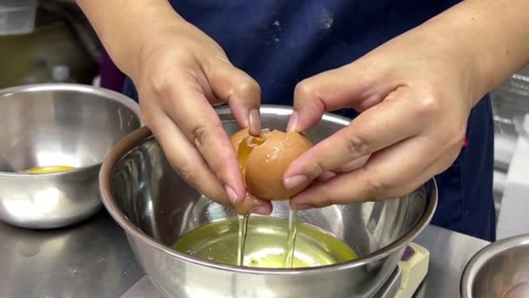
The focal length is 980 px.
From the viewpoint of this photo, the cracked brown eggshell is 0.621 meters away.
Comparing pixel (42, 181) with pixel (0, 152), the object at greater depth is pixel (0, 152).
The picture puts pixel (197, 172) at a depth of 0.620 meters.
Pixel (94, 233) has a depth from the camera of 0.750 meters.
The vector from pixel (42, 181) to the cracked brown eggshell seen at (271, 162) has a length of 0.184 meters.
